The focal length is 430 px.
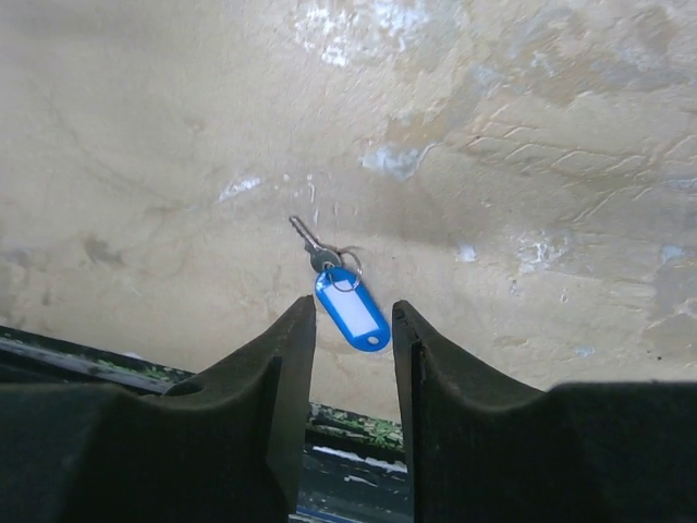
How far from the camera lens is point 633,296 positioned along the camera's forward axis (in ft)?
0.565

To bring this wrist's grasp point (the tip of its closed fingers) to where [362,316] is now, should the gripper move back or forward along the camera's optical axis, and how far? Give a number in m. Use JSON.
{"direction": "forward", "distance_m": 0.053}

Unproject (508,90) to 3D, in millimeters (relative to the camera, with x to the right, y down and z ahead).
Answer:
(53, -62, 149)

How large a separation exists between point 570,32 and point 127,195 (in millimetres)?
195

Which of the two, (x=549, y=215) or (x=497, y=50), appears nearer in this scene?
(x=497, y=50)

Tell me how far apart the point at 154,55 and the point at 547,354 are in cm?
21.1

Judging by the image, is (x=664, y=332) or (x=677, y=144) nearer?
(x=677, y=144)

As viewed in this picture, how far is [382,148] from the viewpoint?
16.7 cm

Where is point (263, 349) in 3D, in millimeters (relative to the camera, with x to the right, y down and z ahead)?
(-22, 19, 101)

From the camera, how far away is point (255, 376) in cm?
8.3

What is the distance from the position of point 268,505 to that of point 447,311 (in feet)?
0.433

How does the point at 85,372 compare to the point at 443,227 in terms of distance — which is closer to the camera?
the point at 443,227

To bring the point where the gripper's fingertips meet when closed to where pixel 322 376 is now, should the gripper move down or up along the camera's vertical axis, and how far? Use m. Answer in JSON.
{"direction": "down", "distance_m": 0.043}

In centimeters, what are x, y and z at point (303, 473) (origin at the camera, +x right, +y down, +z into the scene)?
(-3.3, 13.0, 26.7)

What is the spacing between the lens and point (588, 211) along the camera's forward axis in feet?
0.529

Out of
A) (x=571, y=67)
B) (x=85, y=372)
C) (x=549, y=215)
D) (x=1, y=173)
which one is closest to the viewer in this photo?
(x=571, y=67)

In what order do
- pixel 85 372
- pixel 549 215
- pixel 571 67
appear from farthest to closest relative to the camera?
pixel 85 372 > pixel 549 215 > pixel 571 67

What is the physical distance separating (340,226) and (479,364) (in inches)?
4.24

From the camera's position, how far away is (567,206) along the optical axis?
0.531 feet

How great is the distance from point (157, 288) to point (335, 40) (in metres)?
0.154

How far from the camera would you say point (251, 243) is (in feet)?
0.659

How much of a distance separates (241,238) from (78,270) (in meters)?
0.105

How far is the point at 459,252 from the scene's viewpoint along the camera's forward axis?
0.180 meters

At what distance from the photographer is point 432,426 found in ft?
0.234

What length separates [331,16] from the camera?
0.493 ft

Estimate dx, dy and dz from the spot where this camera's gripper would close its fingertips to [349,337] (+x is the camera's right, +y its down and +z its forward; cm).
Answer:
(-0.2, 1.8, 6.0)

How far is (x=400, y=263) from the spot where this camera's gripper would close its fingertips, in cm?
4.7
